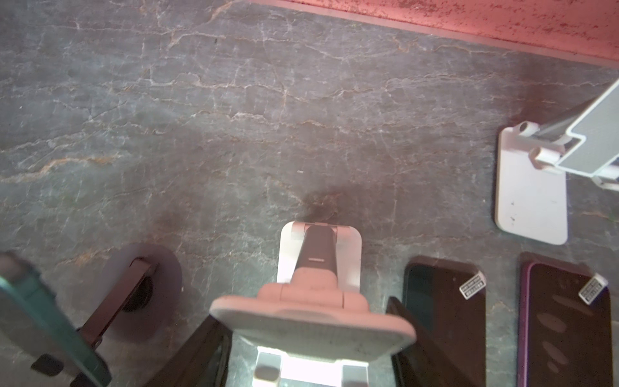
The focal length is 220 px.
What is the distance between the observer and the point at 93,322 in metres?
0.17

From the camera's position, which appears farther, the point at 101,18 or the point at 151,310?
the point at 101,18

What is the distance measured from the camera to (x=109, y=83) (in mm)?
272

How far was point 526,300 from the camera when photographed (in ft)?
0.65

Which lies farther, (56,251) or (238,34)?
(238,34)

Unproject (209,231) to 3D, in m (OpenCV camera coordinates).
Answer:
(-0.100, 0.043, 0.226)

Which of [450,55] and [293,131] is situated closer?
[293,131]

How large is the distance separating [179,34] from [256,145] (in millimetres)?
190

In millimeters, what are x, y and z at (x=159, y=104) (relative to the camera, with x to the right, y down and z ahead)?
(-177, -94, 264)

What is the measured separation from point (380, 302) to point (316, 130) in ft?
0.59

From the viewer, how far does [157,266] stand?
0.22 m

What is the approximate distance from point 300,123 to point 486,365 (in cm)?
28.4

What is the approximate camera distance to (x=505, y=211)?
0.22m

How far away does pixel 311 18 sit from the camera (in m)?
0.29

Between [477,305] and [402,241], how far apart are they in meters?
0.08

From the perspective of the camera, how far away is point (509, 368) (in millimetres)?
194

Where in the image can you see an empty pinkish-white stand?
[311, 322]

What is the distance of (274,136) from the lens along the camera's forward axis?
0.25 metres
